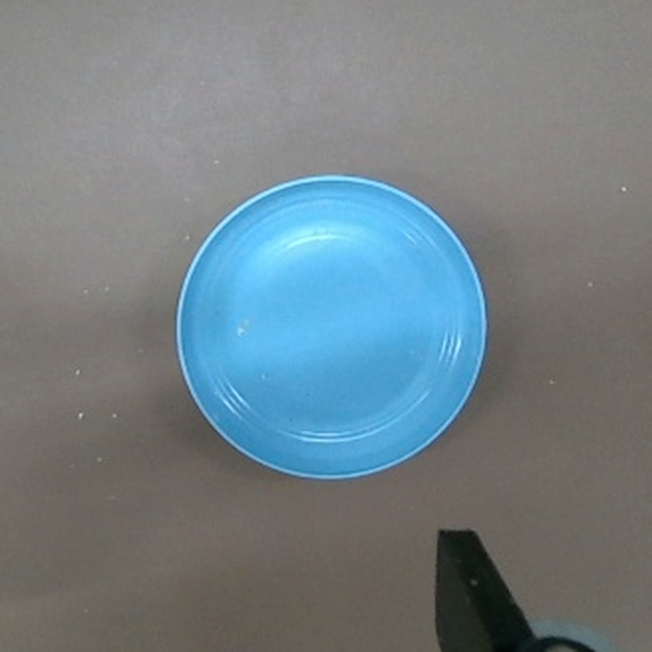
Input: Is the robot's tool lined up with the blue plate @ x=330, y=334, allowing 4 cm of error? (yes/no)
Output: no
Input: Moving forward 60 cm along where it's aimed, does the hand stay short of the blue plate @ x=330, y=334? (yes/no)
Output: no
